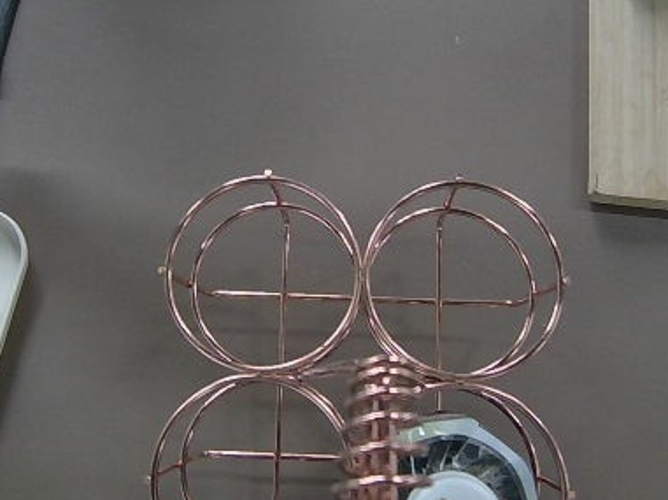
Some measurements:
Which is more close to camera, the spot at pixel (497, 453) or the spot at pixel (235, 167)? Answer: The spot at pixel (497, 453).
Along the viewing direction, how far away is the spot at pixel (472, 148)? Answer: 53.5 cm.
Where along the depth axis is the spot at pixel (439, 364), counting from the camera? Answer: 49.3 cm.
